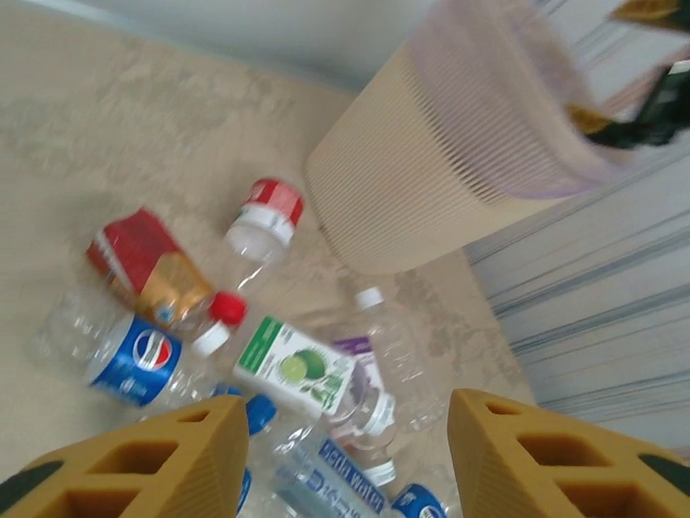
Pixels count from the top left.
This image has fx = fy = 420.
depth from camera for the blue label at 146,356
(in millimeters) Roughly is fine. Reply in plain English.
The depth is 289 mm.
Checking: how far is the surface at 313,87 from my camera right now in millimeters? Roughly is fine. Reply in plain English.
The depth is 691 mm.
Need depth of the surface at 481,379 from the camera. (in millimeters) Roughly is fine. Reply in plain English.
About 632 mm.
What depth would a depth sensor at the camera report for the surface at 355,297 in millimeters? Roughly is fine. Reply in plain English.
The depth is 536 mm.
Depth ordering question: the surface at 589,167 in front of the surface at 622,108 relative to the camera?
yes
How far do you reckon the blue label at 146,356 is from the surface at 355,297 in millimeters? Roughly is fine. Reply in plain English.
Estimated: 291 mm.
